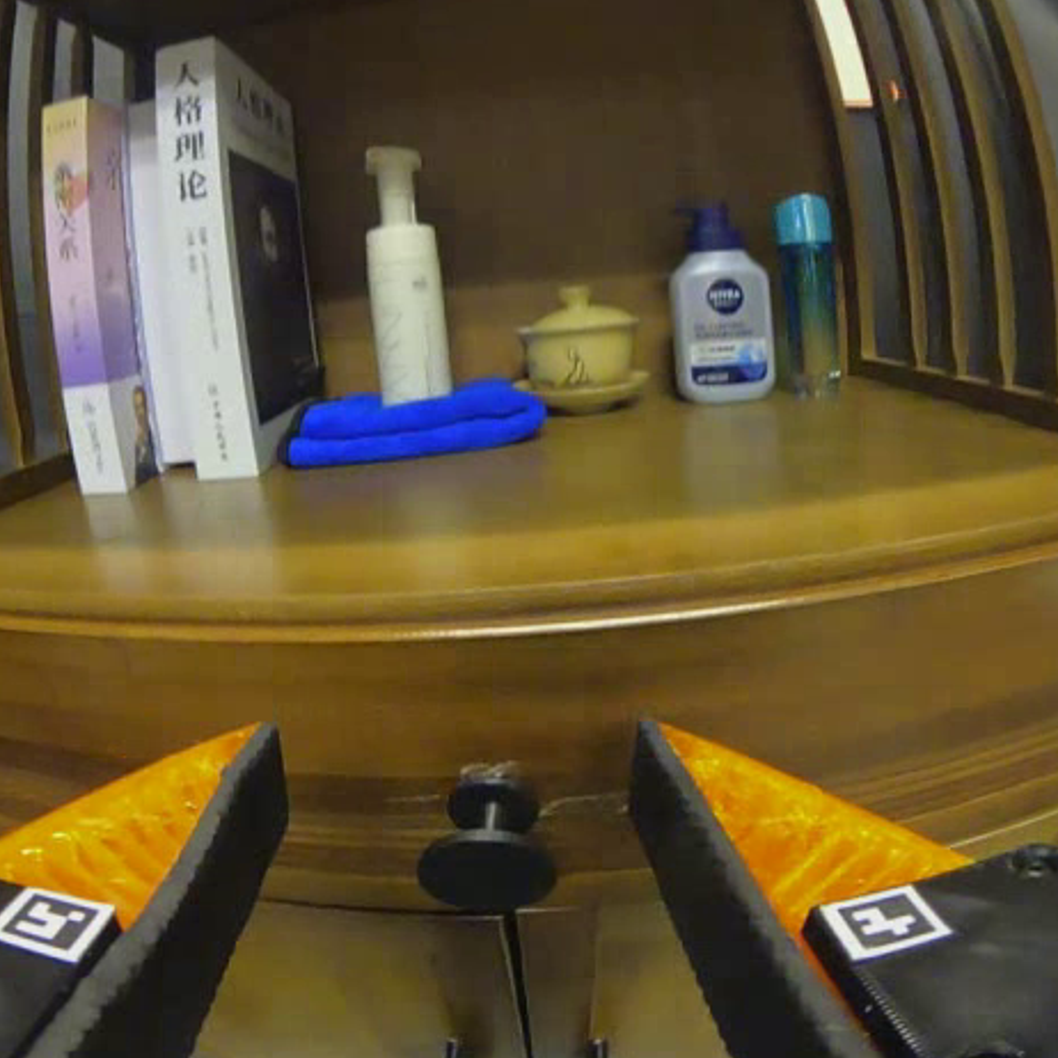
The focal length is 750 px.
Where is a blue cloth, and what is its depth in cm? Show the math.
Position in the image: (358, 429)
Endpoints: (291, 438), (543, 406)
Size in pixels = sqrt((543 - 291)^2 + (438 - 406)^2) = 254 px
True size: about 13.0 cm
Depth = focal length * true size / size in pixels = 750 * 13.0 / 254 = 38.4 cm
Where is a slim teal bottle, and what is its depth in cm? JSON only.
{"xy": [807, 303], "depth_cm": 42.6}
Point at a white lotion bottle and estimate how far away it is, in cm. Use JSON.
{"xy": [399, 241], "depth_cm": 42.2}
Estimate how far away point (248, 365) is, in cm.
37.1
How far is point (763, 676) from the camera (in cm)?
18.3
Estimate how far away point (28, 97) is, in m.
0.358
